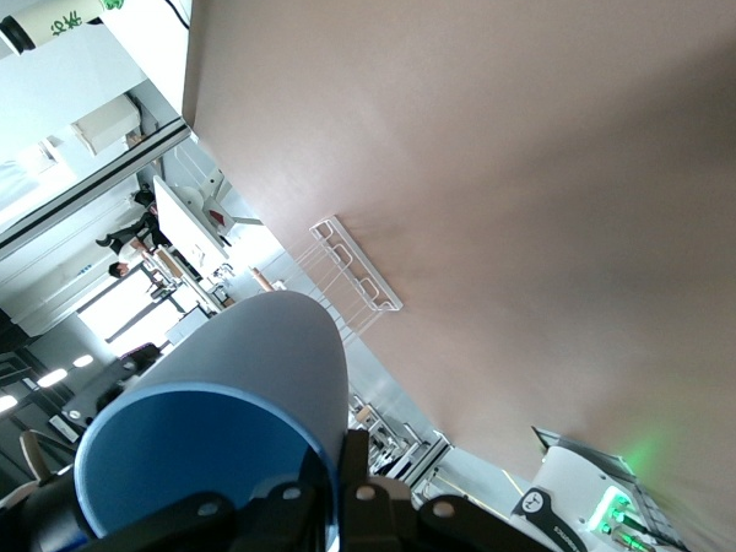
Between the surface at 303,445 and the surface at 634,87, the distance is 32.5 cm.
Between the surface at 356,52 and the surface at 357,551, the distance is 54.0 cm.
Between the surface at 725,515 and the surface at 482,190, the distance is 54.0 cm.
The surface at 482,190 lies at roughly 53.3 cm from the camera.
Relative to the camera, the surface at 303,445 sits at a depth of 20.8 cm.
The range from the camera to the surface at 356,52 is 53.5 cm.
